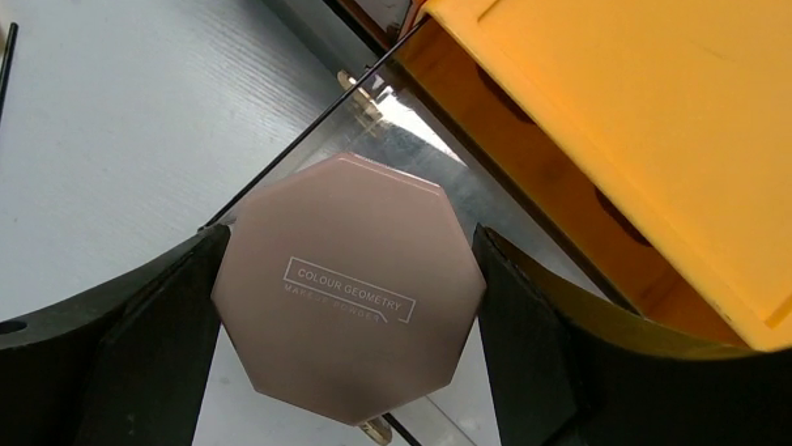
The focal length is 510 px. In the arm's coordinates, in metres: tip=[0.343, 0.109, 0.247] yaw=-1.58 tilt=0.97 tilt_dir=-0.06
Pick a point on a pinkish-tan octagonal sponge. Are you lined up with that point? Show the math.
Pinkish-tan octagonal sponge: at (349, 288)
Where the gripper would land if it went straight down: (352, 238)
Offset right in the image ≈ -0.001 m
Offset up in the image ≈ -0.010 m
Image right, in the arm's axes = (cos(yaw), sin(yaw)) = (cos(-1.58), sin(-1.58)) = (-0.009, -1.000)
Image up, in the arm's axes = (-sin(yaw), cos(yaw)) = (1.000, -0.009)
Move = offset right × image right + offset up × image up = -0.001 × (-0.009, -1.000) + (-0.010) × (1.000, -0.009) = (-0.010, 0.001) m
New position = tip + move = (0.343, 0.109) + (-0.010, 0.001) = (0.333, 0.110) m
Distance to move = √((-0.010)² + 0.001²) = 0.010 m
Lined up (within 0.02 m)? 0.010 < 0.02, so yes
